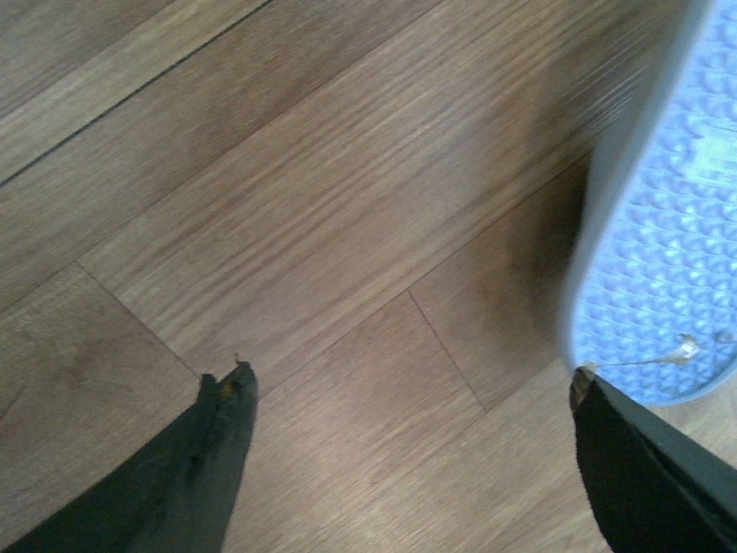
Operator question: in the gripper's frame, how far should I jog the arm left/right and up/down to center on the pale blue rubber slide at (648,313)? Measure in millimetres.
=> right 127 millimetres, then down 53 millimetres
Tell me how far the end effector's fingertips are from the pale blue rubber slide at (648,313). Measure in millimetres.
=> approximately 173 millimetres
